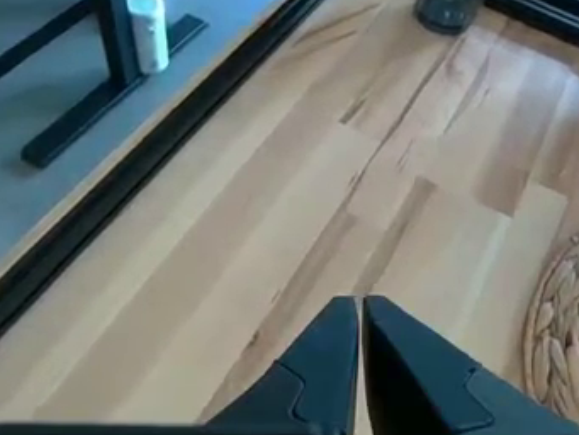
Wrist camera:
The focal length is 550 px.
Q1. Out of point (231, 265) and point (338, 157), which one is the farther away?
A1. Point (338, 157).

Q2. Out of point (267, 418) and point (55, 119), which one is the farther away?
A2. Point (55, 119).

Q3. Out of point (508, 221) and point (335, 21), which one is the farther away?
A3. Point (335, 21).

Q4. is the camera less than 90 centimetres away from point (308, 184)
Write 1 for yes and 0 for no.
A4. 1

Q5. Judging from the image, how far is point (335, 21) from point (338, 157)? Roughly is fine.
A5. Around 19 centimetres.

